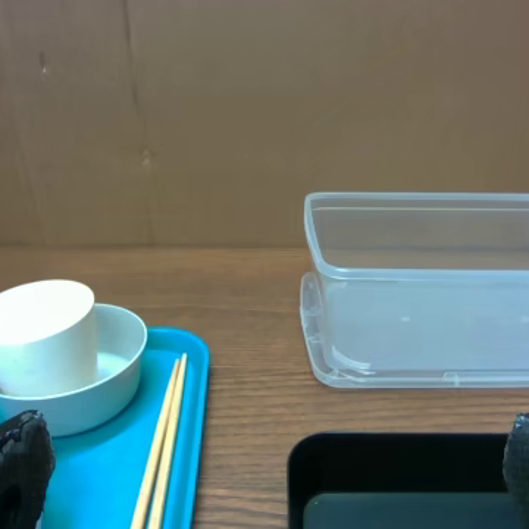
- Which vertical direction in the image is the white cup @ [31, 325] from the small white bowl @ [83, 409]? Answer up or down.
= up
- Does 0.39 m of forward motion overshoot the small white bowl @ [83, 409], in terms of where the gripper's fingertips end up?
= Yes
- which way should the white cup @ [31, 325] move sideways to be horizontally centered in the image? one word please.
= right
